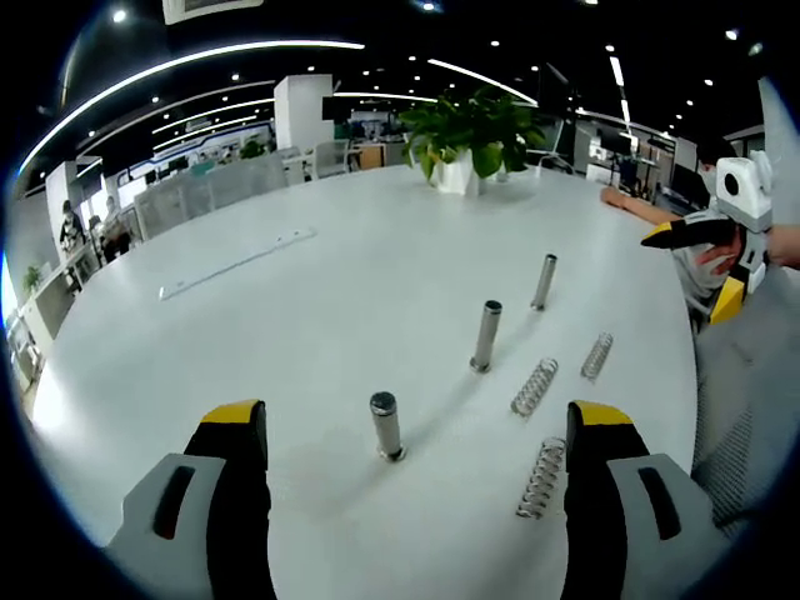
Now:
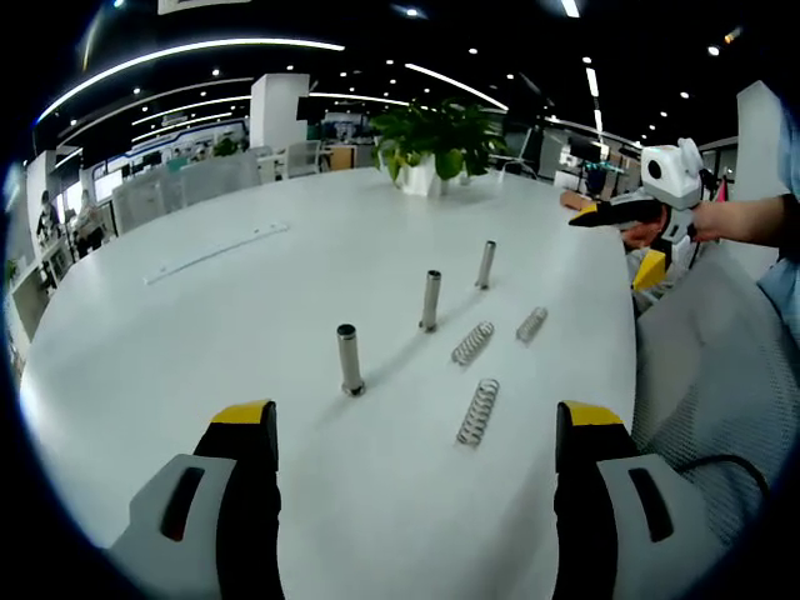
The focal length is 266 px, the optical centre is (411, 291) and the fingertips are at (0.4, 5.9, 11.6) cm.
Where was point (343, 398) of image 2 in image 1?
[379, 462]
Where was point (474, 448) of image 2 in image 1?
[536, 522]
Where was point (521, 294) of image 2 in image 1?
[581, 315]
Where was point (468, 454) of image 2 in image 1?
[529, 527]
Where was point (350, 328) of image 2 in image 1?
[386, 394]
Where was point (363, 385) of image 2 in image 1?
[403, 449]
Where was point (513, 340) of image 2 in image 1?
[577, 378]
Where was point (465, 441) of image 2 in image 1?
[527, 516]
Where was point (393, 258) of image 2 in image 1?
[432, 270]
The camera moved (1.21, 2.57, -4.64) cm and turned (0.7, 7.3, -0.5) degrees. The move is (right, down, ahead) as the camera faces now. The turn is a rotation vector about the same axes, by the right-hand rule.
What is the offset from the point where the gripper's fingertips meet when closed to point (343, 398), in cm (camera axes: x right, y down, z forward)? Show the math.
Match in image 1: (379, 462)
Lens distortion: too large to triangulate
Estimated depth ≈ 17.2 cm
Right of the camera ≈ -4.8 cm
Down from the camera ≈ 7.5 cm
Offset = (right, down, depth) - fingertips = (-4.8, 7.5, 17.2) - (0.4, 5.9, 11.6) = (-5.2, 1.6, 5.6) cm
If I closed now, would that point be between the fingertips? no
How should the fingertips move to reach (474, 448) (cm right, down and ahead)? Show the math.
Match in image 1: (536, 522)
Lens distortion: too large to triangulate
Estimated depth ≈ 14.5 cm
Right of the camera ≈ 4.0 cm
Down from the camera ≈ 10.0 cm
Offset = (right, down, depth) - fingertips = (4.0, 10.0, 14.5) - (0.4, 5.9, 11.6) = (3.6, 4.1, 2.9) cm
If I closed now, would that point be between the fingertips? no
